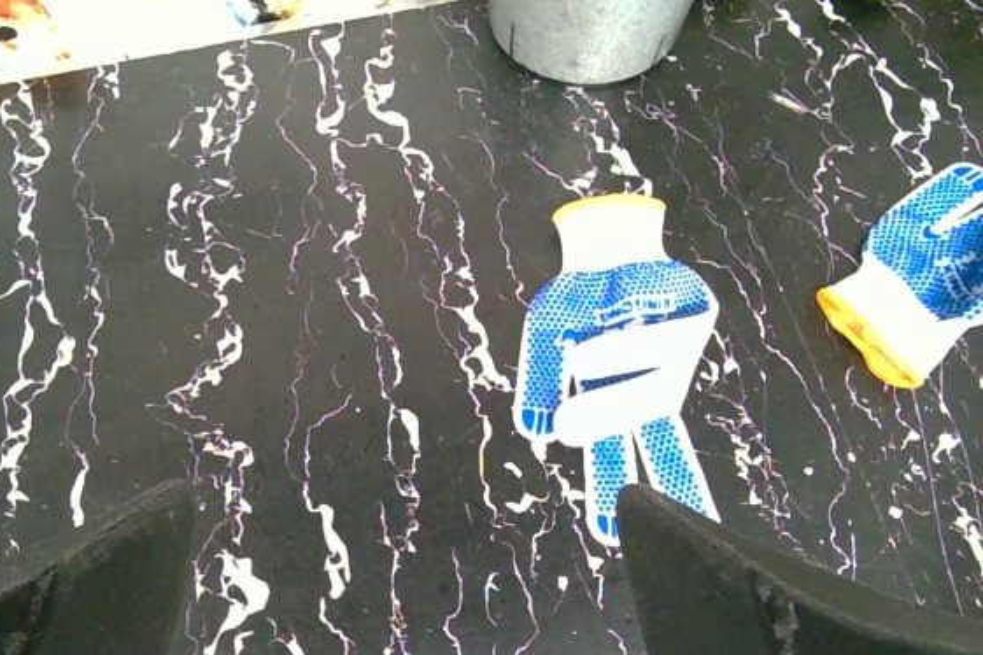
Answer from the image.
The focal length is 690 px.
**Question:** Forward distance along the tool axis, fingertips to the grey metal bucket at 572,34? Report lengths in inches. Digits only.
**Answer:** 16.0

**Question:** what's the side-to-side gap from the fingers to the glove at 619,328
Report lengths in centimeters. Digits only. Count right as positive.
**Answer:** 12.3

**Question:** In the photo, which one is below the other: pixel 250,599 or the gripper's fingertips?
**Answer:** pixel 250,599

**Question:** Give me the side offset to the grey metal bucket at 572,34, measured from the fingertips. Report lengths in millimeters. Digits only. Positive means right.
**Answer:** 106

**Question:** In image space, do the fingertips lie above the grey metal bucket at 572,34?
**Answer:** no

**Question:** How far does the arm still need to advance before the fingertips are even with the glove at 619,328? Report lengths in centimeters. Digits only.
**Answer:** 21.9

